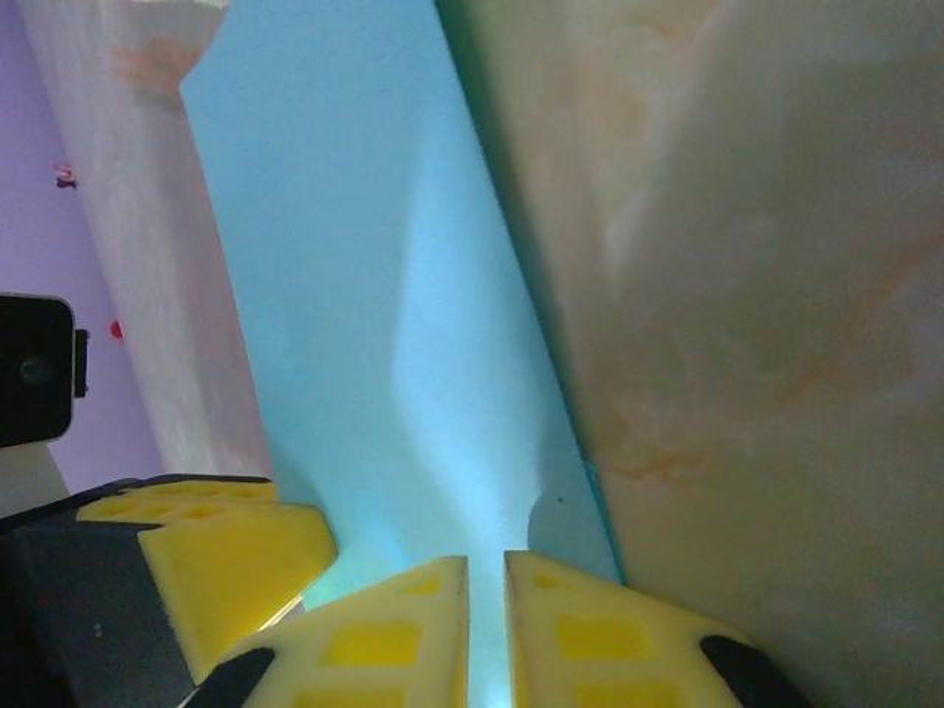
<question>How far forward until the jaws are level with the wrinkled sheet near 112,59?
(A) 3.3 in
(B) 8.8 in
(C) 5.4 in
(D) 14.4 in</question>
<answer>(B)</answer>
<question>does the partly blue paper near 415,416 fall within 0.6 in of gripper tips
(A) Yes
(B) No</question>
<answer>(B)</answer>
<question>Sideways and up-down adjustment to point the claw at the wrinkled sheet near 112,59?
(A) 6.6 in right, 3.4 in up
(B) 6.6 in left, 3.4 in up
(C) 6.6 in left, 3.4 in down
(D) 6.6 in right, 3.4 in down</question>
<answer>(B)</answer>
